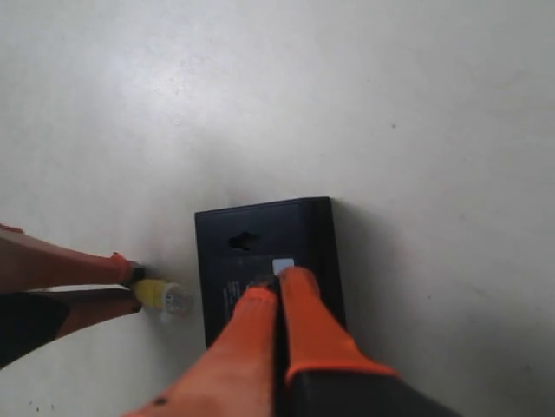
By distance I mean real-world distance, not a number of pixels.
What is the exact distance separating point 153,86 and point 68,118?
0.256 feet

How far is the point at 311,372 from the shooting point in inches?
2.81

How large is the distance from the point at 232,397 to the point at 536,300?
0.112 m

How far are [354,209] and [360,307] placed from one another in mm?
37

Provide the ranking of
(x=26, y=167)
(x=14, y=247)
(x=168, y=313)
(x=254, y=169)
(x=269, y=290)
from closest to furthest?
(x=269, y=290), (x=14, y=247), (x=254, y=169), (x=168, y=313), (x=26, y=167)

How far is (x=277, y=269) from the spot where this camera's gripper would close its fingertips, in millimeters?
38

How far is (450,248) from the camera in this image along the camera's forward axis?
148mm

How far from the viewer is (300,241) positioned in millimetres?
152

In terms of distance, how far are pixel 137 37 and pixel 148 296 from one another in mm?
138

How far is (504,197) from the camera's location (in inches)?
5.46

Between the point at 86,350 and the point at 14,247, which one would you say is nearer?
the point at 14,247

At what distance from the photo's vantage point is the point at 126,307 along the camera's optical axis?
0.220 meters

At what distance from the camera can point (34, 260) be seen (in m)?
0.171

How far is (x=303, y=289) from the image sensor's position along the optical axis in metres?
0.104

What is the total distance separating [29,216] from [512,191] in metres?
0.288

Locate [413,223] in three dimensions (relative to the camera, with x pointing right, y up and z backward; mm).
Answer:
(49, -12, -154)

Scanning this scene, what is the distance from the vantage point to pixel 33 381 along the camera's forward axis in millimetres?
290

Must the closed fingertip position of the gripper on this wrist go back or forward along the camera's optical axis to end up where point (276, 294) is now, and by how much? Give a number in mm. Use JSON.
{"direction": "back", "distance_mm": 18}

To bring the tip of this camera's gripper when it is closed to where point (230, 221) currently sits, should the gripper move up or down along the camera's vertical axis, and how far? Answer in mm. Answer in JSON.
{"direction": "up", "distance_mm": 22}

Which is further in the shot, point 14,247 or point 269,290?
point 14,247

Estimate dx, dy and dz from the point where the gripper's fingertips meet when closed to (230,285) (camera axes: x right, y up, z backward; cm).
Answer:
(-2.0, -0.4, -4.9)

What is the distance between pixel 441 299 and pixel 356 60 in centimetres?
9.3

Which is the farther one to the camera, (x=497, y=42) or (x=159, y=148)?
(x=159, y=148)

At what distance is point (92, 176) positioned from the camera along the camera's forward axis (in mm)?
256

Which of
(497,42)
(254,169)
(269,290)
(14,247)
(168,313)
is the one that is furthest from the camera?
(168,313)

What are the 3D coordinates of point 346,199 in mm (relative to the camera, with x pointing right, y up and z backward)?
(28, -4, -168)

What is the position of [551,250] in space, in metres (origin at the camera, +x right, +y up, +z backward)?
(0.084, -0.018, -0.132)
